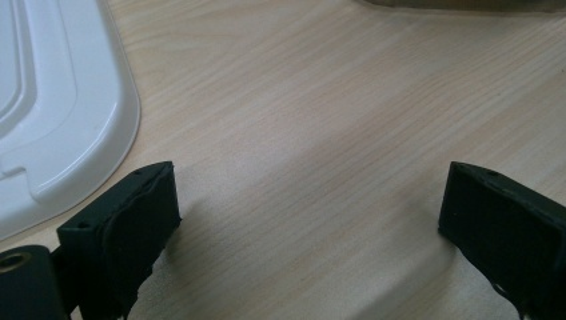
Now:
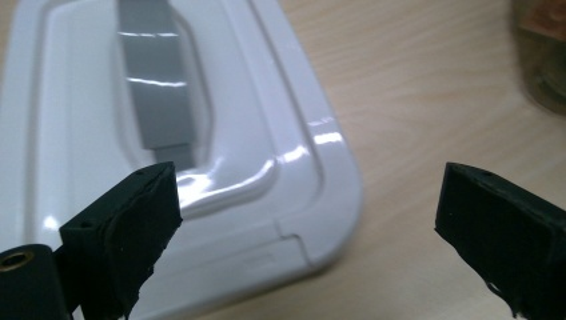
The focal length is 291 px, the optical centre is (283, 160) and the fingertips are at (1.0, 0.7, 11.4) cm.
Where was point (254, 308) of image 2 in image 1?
out of view
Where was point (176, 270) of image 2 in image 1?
out of view
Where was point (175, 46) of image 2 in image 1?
out of view
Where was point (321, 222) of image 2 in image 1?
[59, 147]
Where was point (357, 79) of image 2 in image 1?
[159, 3]
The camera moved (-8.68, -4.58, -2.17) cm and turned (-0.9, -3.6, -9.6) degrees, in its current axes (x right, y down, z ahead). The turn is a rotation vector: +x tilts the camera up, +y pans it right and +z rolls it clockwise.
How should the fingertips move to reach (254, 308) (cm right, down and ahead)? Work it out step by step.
Match in image 1: out of view, so can't triangulate
Estimated depth ≈ 12.4 cm
Right of the camera = (x - centre x) · depth / focal length = (254 - 283) · 12.4 / 291 = -1.2 cm
Down from the camera = (y - centre y) · depth / focal length = (308 - 160) · 12.4 / 291 = 6.3 cm
From the fingertips = (right, down, depth) - fingertips = (-1.2, 6.3, 12.4) - (1.0, 0.7, 11.4) = (-2.2, 5.6, 1.0) cm
Between the fingers? no
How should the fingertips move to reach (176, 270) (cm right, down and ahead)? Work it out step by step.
Match in image 1: out of view, so can't triangulate
Estimated depth ≈ 12.3 cm
Right of the camera = (x - centre x) · depth / focal length = (176 - 283) · 12.3 / 291 = -4.5 cm
Down from the camera = (y - centre y) · depth / focal length = (270 - 160) · 12.3 / 291 = 4.6 cm
From the fingertips = (right, down, depth) - fingertips = (-4.5, 4.6, 12.3) - (1.0, 0.7, 11.4) = (-5.5, 3.9, 0.9) cm
Between the fingers? no
